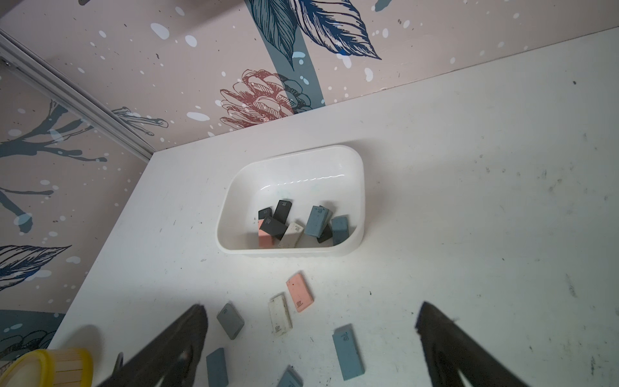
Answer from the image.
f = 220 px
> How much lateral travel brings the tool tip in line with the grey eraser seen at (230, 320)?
Left by 12.6 cm.
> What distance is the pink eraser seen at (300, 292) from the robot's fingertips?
23.7 cm.
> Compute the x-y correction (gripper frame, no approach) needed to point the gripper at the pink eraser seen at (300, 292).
Left by 1.7 cm, down by 17.6 cm.
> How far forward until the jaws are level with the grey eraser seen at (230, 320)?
15.2 cm.
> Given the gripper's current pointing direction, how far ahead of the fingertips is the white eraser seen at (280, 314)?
14.1 cm.
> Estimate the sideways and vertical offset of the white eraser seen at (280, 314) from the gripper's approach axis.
Left by 4.6 cm, down by 19.8 cm.
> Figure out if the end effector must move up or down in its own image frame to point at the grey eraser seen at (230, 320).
Down.
